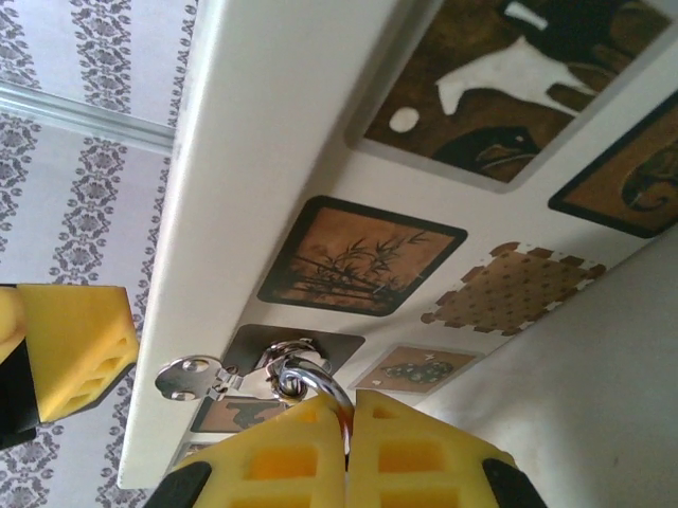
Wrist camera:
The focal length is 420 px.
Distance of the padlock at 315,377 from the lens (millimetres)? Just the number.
87
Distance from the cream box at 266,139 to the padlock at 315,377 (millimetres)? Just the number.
55
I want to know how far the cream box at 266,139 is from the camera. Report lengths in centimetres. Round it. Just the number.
5
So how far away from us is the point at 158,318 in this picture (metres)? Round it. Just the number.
0.07
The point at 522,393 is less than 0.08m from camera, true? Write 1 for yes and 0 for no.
0
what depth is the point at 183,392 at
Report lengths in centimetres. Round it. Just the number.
9
